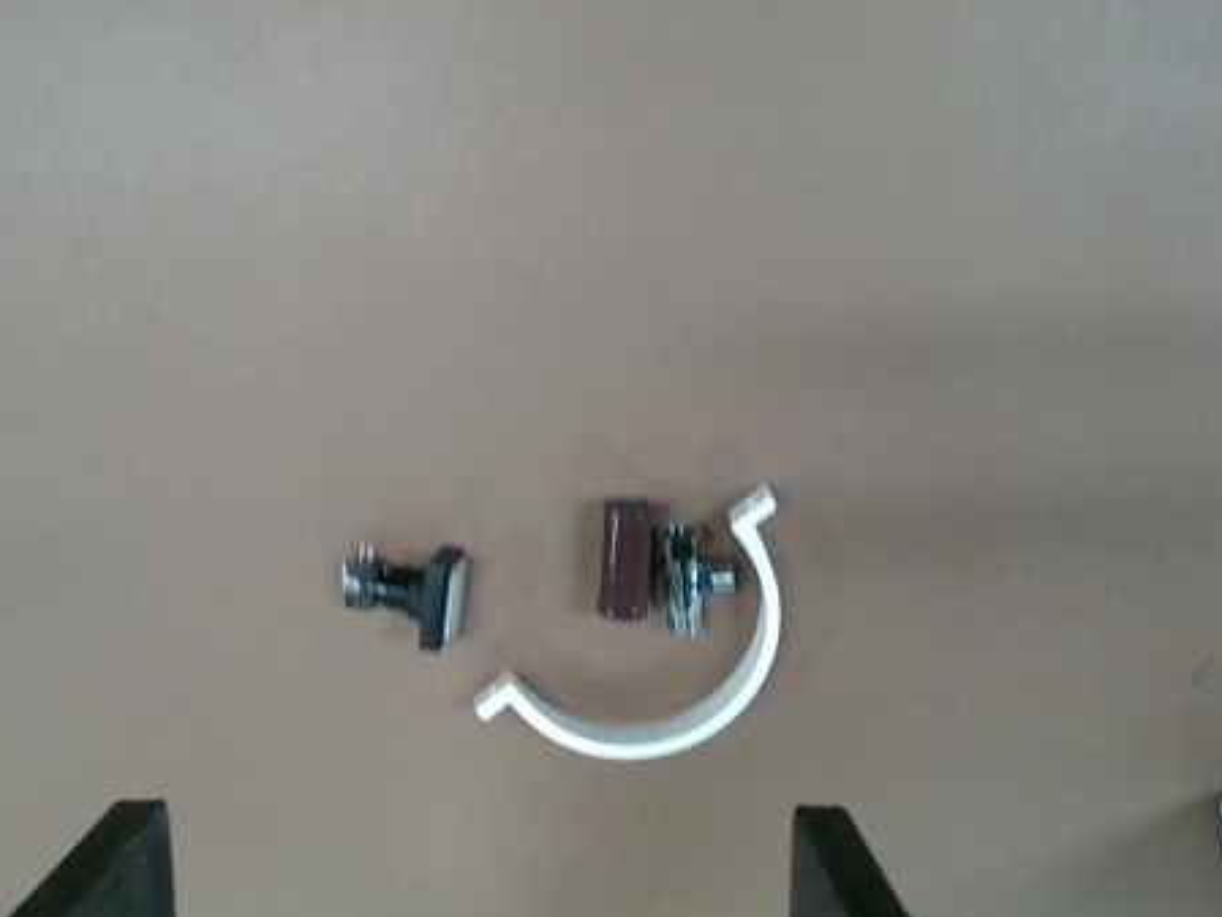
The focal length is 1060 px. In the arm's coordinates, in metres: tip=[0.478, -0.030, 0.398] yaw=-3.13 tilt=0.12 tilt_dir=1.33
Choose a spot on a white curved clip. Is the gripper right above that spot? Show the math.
White curved clip: at (627, 741)
Where the gripper would land: (550, 428)
Error right in the image ~ 0.039 m
Error up in the image ~ -0.174 m
Image right, in the arm's axes = (cos(yaw), sin(yaw)) = (cos(-3.13), sin(-3.13)) = (-1.000, -0.012)
Image up, in the arm's axes = (-sin(yaw), cos(yaw)) = (0.012, -1.000)
Move = error right * image right + error up * image up = 0.039 * (-1.000, -0.012) + (-0.174) * (0.012, -1.000) = (-0.041, 0.174) m
New position = tip + move = (0.478, -0.030) + (-0.041, 0.174) = (0.437, 0.144) m
Length of the move = sqrt((-0.041)**2 + 0.174**2) = 0.179 m
Lined up (within 0.02 m)? 0.179 >= 0.02, so no
